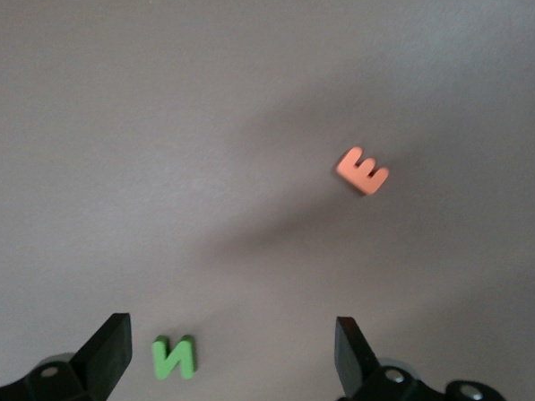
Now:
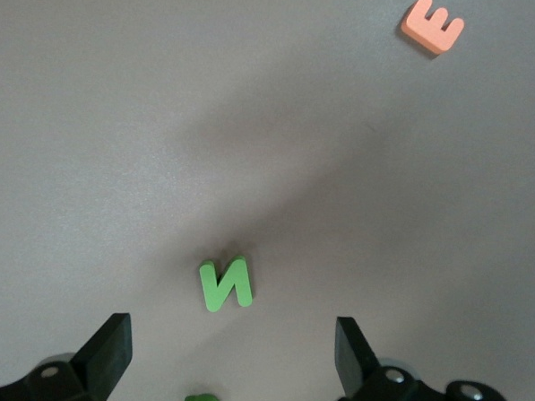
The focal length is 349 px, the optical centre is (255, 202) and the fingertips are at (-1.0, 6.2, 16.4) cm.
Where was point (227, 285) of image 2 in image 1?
[174, 359]
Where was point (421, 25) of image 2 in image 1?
[351, 171]
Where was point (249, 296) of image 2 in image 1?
[191, 370]
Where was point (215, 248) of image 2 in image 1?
[168, 327]
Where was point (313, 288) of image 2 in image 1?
[246, 369]
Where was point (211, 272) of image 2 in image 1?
[162, 347]
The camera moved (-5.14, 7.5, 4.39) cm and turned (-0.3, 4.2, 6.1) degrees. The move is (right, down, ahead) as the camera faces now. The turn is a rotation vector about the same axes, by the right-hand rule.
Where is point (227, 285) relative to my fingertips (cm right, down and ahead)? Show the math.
In image 1: (174, 359)
Lens distortion: small
With the camera's turn undone = (174, 359) rotated by (0.3, -4.2, -6.1) degrees = (164, 369)
Parallax in y = 369 - 285 = 84 px
Pixels from centre = 369 - 202 = 167 px
Depth = (focal length × move down - pixels from centre × move ahead) / parallax = (349 × 7.5 - 167 × 4.39) / 84 = (2617.5 - 733.13) / 84 = 1884.37 / 84 = 22.4 cm
Right of the camera = (x - centre x) × depth / focal length = (227 - 255) × 22.4 / 349 = -1.8 cm
Down from the camera = (y - centre y) × depth / focal length = (285 - 202) × 22.4 / 349 = 5.3 cm
From the fingertips = (right, down, depth) - fingertips = (-1.8, 5.3, 22.4) - (-1.0, 6.2, 16.4) = (-0.8, -0.9, 6.0) cm
If I closed now, would that point be between the fingertips? no
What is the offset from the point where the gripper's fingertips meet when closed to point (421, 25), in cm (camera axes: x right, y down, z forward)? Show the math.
In image 1: (351, 171)
Lens distortion: small
With the camera's turn undone = (351, 171) rotated by (0.3, -4.2, -6.1) degrees = (320, 161)
Parallax in y = 161 - 25 = 136 px
Pixels from centre = 161 - 202 = -41 px
Depth = (focal length × move down - pixels from centre × move ahead) / parallax = (349 × 7.5 - (-41) × 4.39) / 136 = (2617.5 - (-179.99)) / 136 = 2797.49 / 136 = 20.6 cm
Right of the camera ≈ 9.9 cm
Down from the camera ≈ -10.6 cm
From the fingertips = (right, down, depth) - fingertips = (9.9, -10.6, 20.6) - (-1.0, 6.2, 16.4) = (10.9, -16.8, 4.2) cm
If I closed now, would that point be between the fingertips? no
